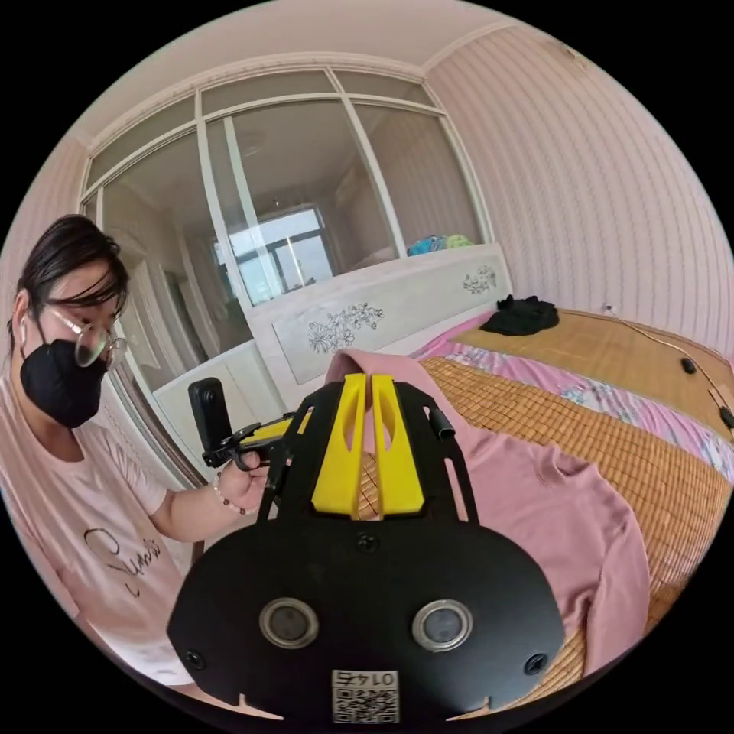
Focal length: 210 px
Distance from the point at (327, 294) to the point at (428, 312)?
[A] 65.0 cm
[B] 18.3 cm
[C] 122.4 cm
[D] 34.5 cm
A
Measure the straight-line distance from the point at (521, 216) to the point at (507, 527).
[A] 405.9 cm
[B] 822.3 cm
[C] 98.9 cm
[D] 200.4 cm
D
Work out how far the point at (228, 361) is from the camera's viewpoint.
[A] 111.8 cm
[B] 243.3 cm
A
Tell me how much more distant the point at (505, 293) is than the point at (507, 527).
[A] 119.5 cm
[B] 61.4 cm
A
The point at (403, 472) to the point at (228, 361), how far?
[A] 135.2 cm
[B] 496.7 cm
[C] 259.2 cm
A
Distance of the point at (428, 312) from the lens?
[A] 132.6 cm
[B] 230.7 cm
A
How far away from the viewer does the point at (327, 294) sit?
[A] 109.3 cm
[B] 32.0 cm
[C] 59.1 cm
A
